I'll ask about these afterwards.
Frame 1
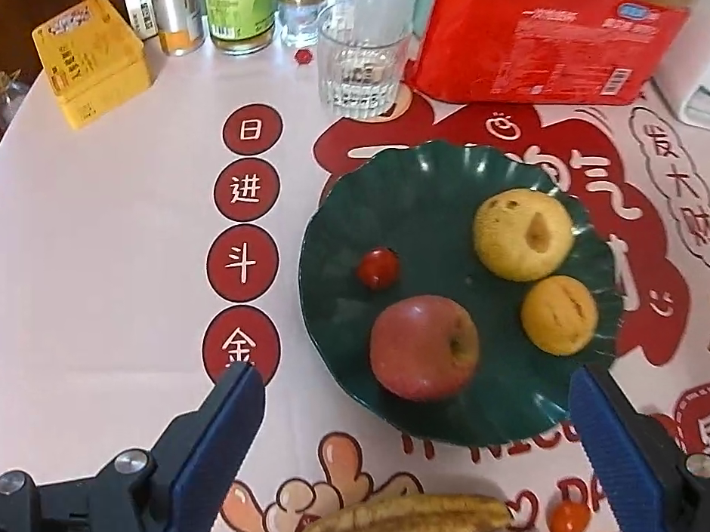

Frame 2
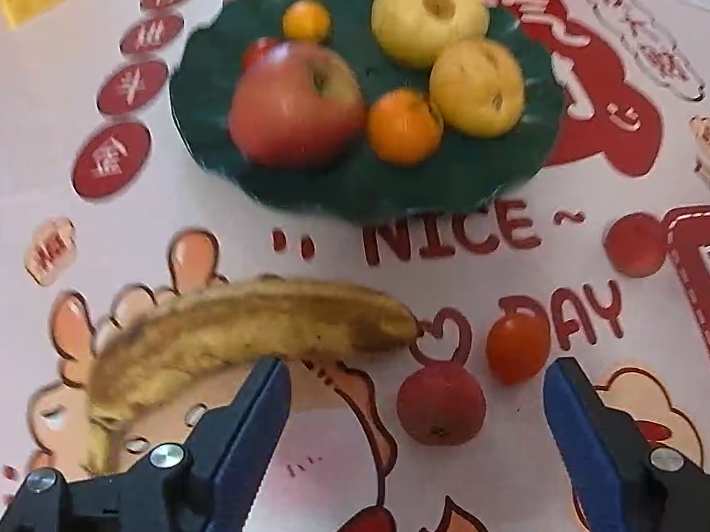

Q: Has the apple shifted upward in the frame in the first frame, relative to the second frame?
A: no
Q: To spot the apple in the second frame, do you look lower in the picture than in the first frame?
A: no
